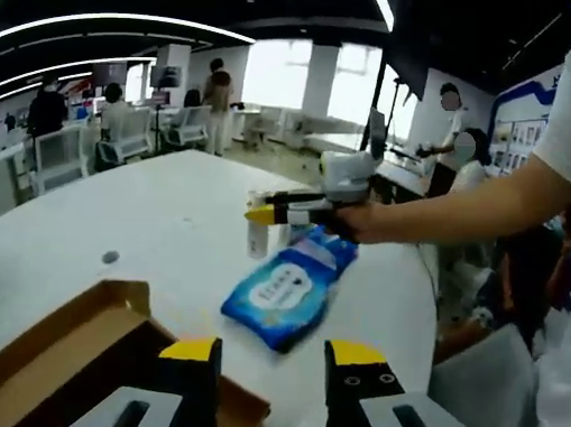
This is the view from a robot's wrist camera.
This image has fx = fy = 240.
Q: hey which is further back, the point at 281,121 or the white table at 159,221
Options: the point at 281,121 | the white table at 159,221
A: the point at 281,121
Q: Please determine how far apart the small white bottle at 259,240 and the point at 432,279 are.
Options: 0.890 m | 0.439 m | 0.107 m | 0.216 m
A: 0.439 m
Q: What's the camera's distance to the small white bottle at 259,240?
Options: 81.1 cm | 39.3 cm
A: 39.3 cm
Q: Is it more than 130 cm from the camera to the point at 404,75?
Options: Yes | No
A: No
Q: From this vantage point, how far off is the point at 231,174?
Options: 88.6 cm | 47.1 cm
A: 88.6 cm
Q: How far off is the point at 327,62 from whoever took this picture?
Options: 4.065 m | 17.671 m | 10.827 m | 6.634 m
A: 4.065 m
